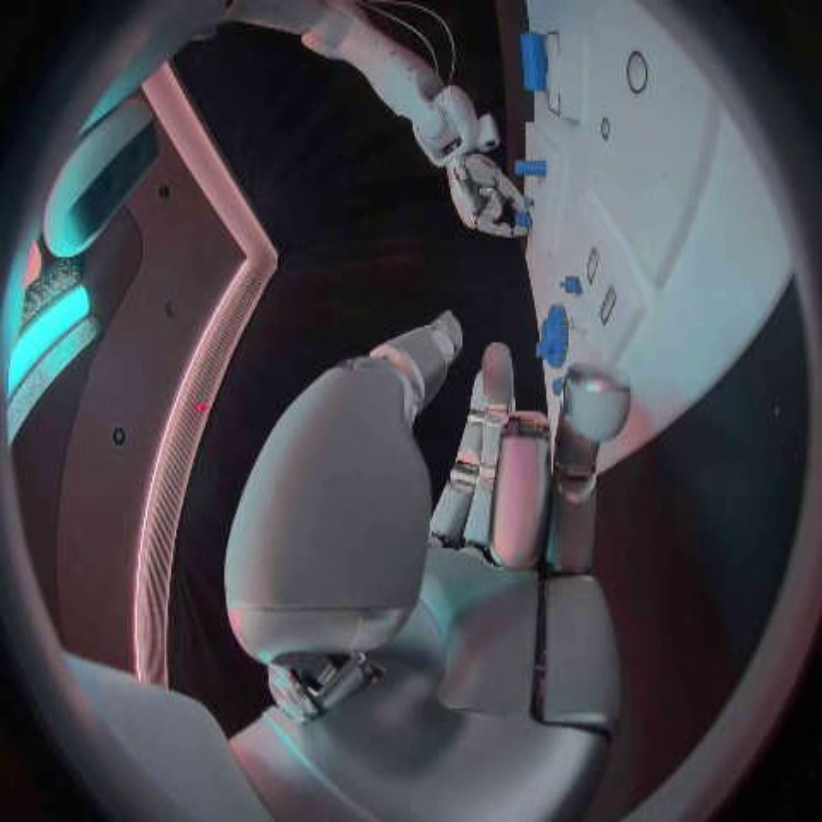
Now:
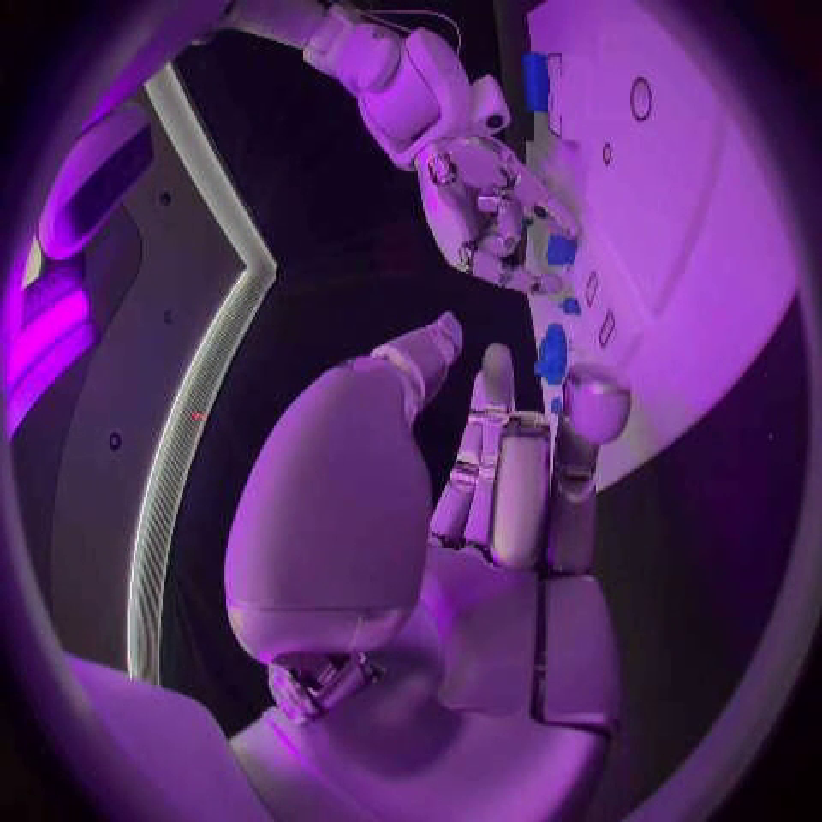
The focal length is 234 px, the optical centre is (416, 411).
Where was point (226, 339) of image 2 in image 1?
[230, 327]
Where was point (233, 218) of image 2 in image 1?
[236, 211]
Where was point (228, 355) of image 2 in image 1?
[232, 342]
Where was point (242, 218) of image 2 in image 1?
[244, 210]
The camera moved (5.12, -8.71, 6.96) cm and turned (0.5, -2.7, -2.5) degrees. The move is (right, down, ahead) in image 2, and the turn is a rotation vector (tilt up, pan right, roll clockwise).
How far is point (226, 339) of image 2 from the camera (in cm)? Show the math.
Match in image 1: (230, 327)
Lens distortion: too large to triangulate
Depth ≈ 89.9 cm
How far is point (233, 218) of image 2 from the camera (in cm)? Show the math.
Match in image 1: (236, 211)
Lens distortion: too large to triangulate
Depth ≈ 74.1 cm
